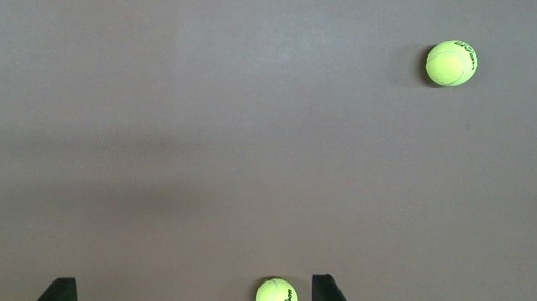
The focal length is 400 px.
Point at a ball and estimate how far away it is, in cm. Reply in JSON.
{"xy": [451, 66], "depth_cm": 57.0}
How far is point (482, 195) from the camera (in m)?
0.646
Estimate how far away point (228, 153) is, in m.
0.640
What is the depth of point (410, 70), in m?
0.618
